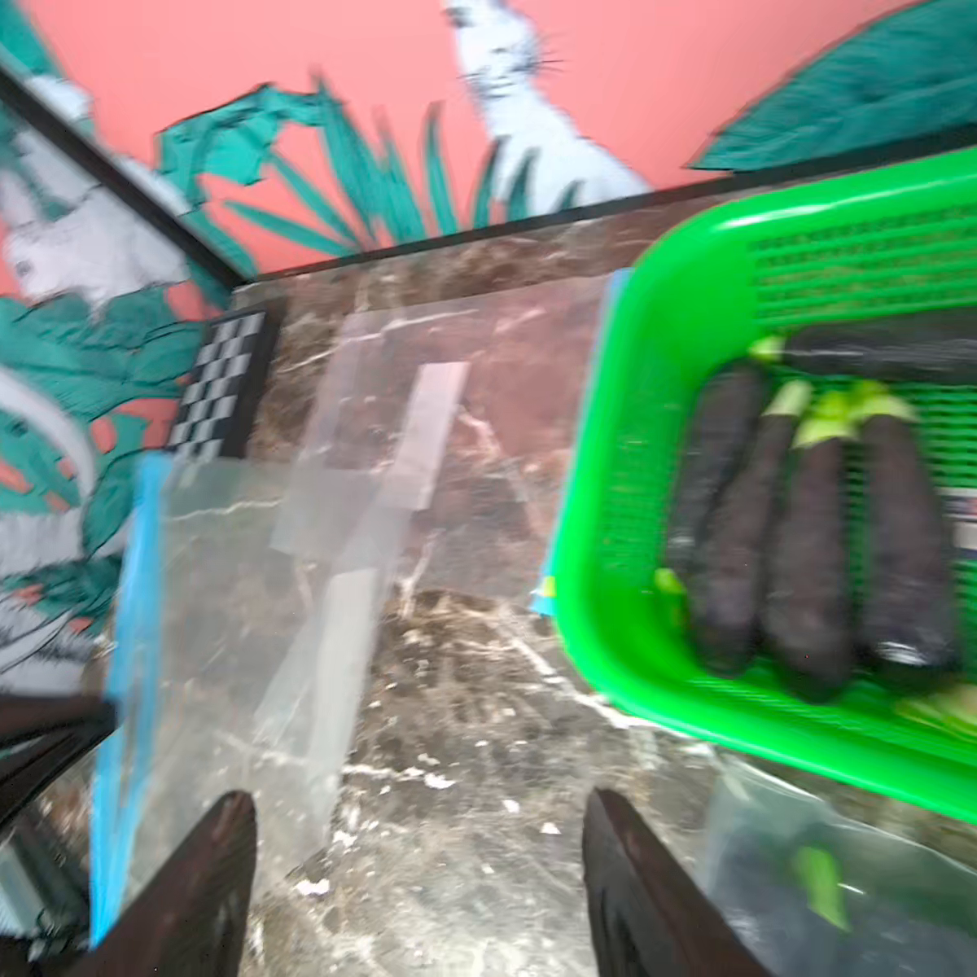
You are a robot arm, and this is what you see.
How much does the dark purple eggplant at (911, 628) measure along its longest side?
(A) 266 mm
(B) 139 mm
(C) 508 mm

B

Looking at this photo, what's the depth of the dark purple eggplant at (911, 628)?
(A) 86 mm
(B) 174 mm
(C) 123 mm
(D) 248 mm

D

